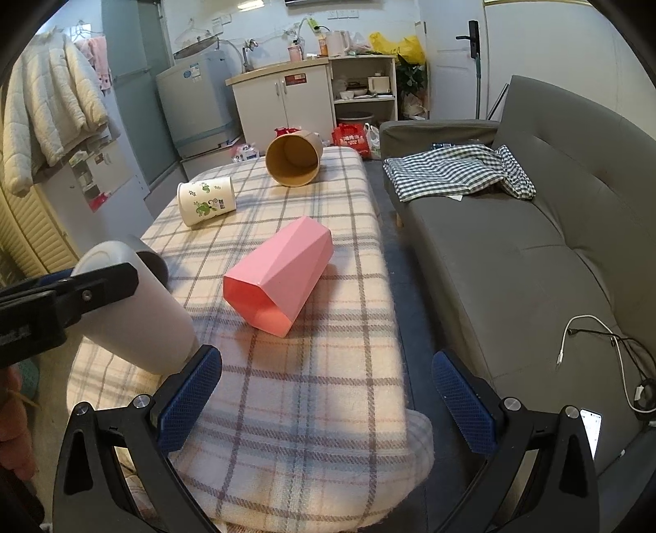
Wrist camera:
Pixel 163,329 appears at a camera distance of 0.15 m.
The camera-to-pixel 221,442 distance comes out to 0.14 m.
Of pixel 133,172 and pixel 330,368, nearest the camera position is pixel 330,368.
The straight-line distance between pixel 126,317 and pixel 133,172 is 1.68 m.
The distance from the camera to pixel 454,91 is 1.18 m.
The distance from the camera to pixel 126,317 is 0.12 m.
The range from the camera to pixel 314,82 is 1.41 m.
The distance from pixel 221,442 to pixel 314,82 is 1.95 m.
